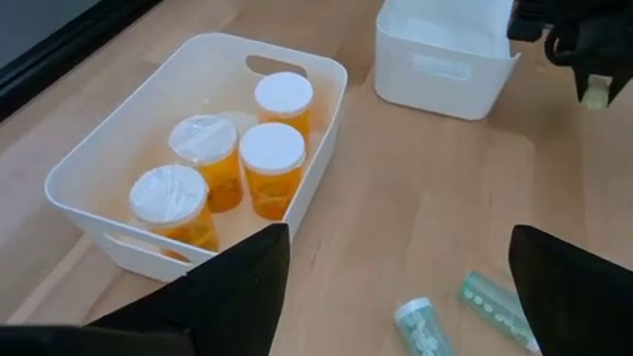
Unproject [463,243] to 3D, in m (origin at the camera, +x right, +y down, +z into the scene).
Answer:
(0.118, 0.053, 0.333)

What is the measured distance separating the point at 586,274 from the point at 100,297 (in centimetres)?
30.9

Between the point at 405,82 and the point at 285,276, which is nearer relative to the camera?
the point at 285,276

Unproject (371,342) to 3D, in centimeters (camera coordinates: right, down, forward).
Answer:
(3.7, 10.9, 28.2)

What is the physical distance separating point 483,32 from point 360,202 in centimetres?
29.6

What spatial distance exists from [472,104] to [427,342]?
24.9 cm

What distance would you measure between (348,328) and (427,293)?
0.064 metres

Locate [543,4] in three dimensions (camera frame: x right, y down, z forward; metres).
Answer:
(0.216, -0.165, 0.383)

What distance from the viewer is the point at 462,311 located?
11.63 inches

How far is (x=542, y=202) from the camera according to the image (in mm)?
362

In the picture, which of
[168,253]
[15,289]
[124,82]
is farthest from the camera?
[124,82]

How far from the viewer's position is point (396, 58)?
15.96 inches

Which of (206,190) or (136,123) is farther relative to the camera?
(136,123)

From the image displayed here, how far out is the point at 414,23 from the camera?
53.1cm

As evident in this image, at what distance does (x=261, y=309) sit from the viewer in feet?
0.288

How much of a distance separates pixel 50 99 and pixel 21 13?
205.5 cm

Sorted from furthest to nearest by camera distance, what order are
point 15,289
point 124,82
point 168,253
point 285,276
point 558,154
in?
1. point 124,82
2. point 558,154
3. point 15,289
4. point 168,253
5. point 285,276

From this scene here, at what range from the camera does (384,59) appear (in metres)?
0.413

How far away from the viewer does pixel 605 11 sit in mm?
326

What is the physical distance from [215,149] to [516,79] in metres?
0.366

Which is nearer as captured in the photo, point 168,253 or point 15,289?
point 168,253

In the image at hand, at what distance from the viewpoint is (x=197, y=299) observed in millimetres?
70

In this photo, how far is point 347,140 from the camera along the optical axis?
16.07 inches
